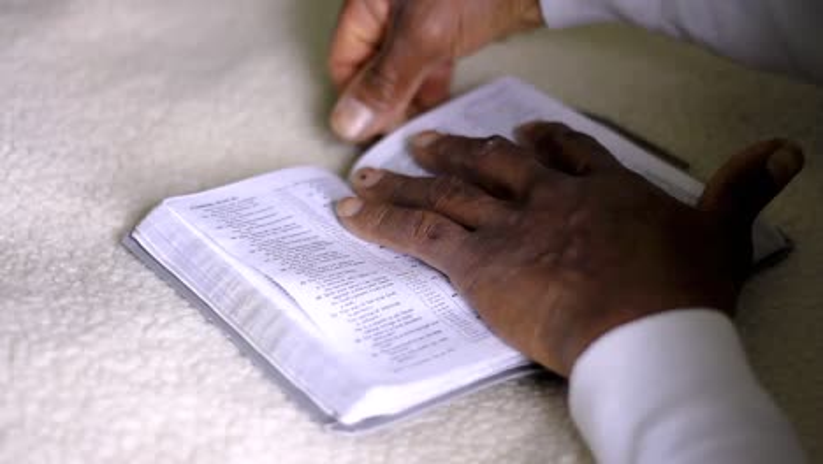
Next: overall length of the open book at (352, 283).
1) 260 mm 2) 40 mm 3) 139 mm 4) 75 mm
1)
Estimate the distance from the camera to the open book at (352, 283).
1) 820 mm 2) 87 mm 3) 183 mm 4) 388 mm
1)
